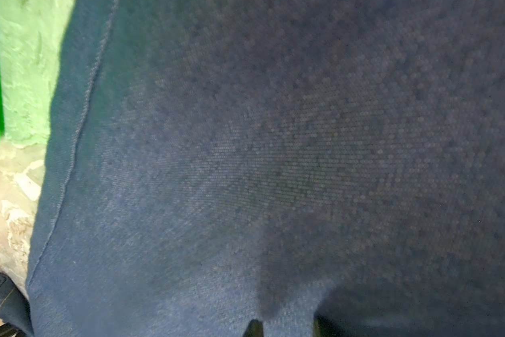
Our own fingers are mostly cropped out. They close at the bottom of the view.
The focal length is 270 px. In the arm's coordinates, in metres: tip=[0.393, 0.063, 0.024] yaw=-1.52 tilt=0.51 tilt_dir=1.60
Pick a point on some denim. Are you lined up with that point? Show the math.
Denim: pixel (382, 138)
Where the gripper would land: (285, 332)
Offset right in the image ~ 0.021 m
Offset up in the image ~ 0.067 m
Image right, in the arm's axes = (cos(yaw), sin(yaw)) = (cos(-1.52), sin(-1.52)) = (0.051, -0.999)
Image up, in the arm's axes = (-sin(yaw), cos(yaw)) = (0.999, 0.051)
Move = offset right * image right + offset up * image up = 0.021 * (0.051, -0.999) + 0.067 * (0.999, 0.051) = (0.068, -0.018) m
Goal = tip + move = (0.393, 0.063) + (0.068, -0.018) = (0.461, 0.045) m
Distance to move = sqrt(0.068**2 + (-0.018)**2) = 0.070 m
Lined up (within 0.02 m)? 0.070 >= 0.02, so no
